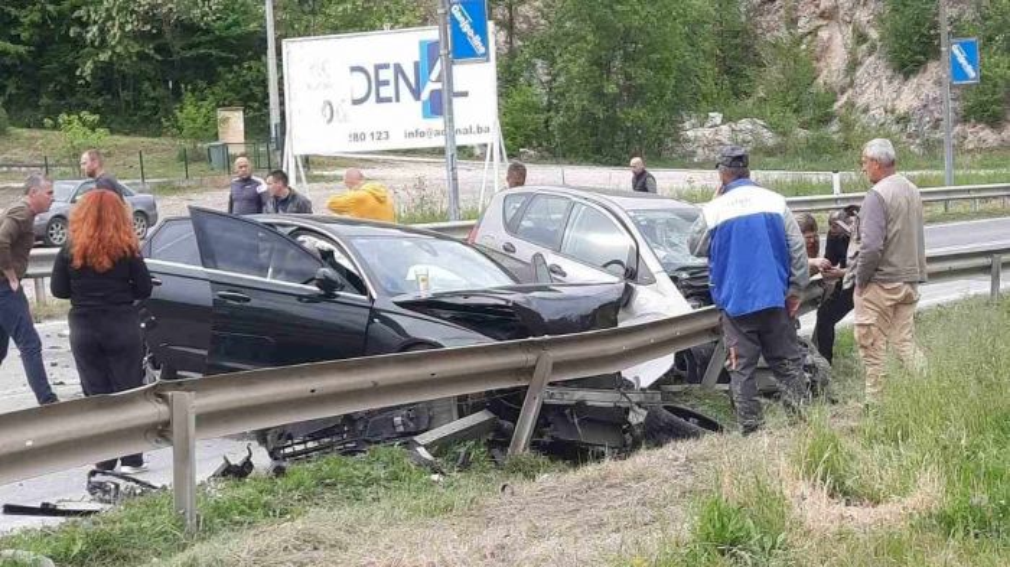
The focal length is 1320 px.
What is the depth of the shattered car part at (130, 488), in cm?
689.1
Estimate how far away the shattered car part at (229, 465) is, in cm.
701.2
